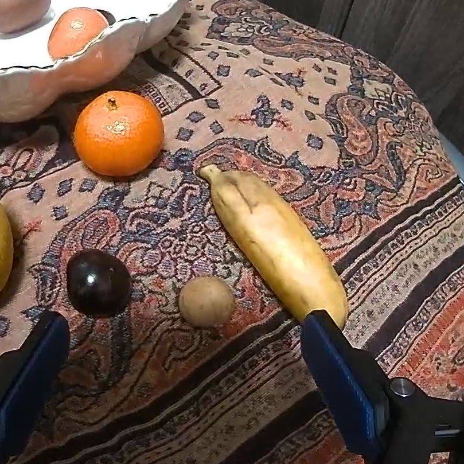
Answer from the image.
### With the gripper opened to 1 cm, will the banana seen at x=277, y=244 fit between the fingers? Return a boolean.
false

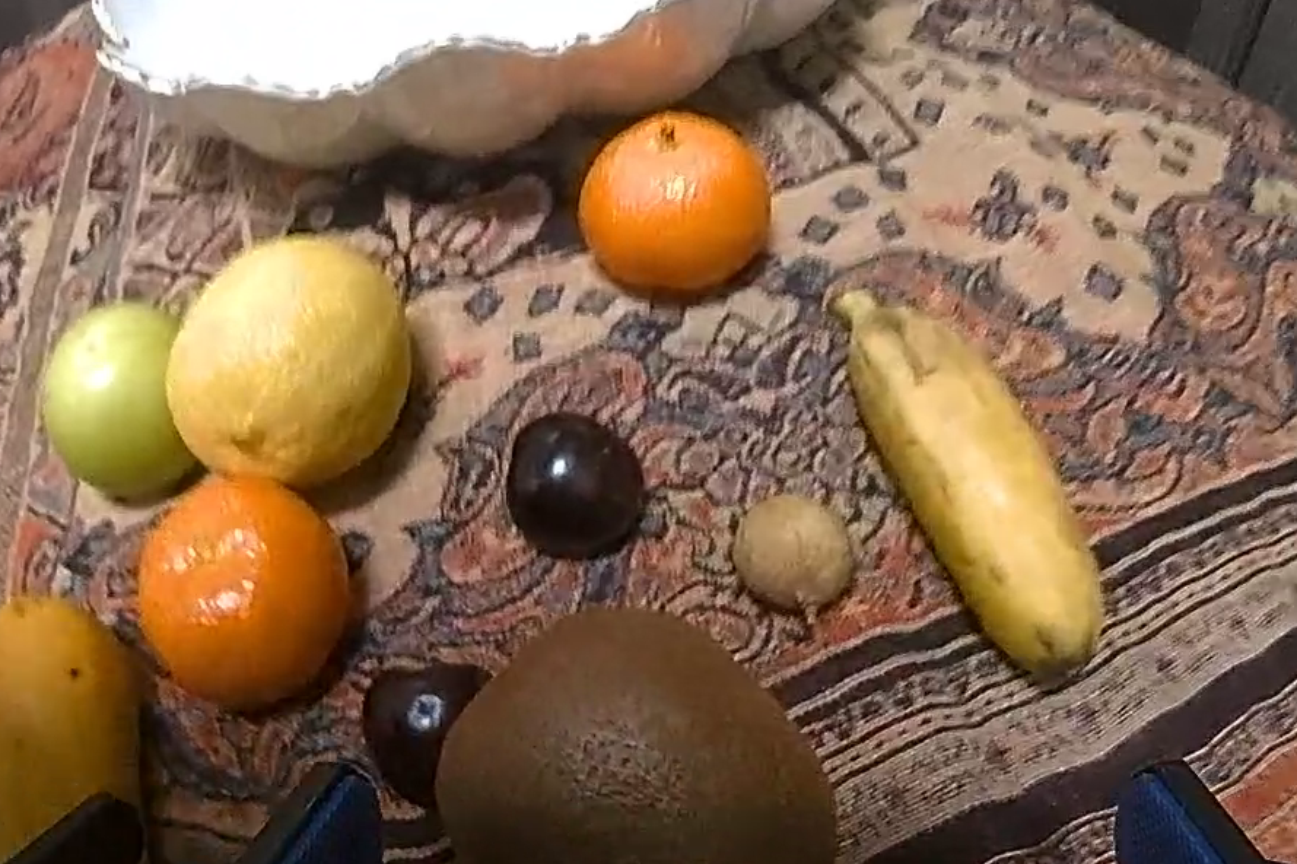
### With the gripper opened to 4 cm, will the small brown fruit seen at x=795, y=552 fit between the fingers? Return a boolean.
true

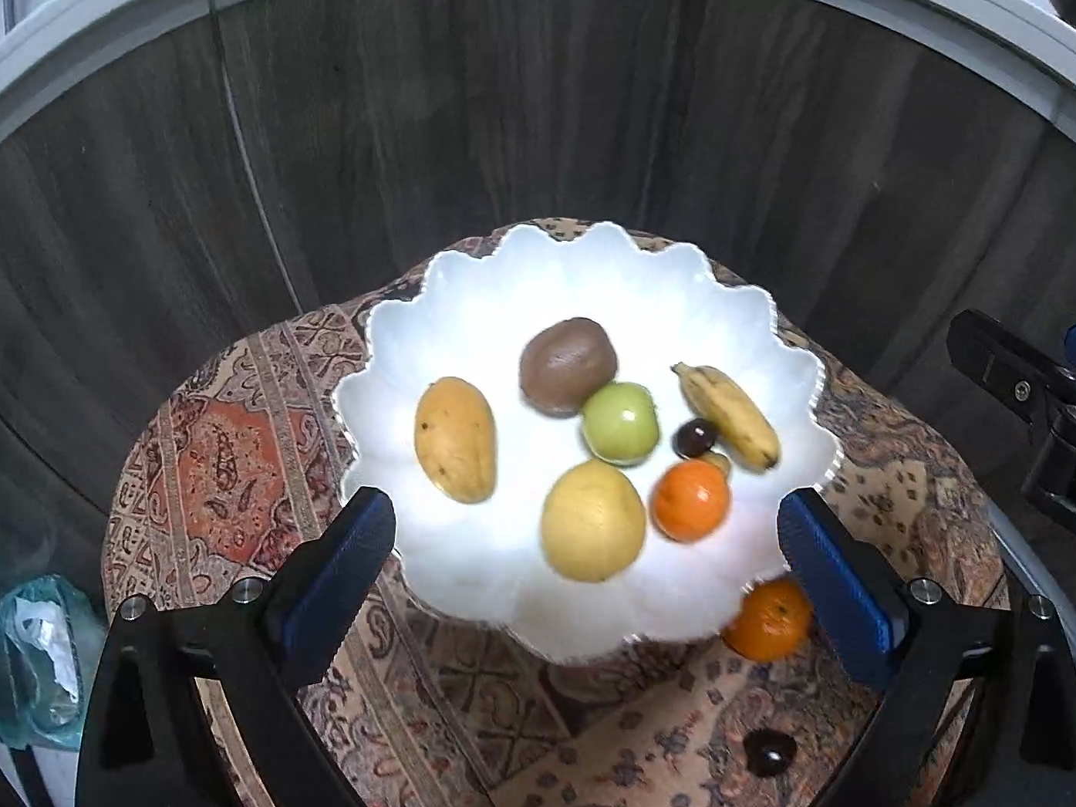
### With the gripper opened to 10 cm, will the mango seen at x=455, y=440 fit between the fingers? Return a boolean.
true

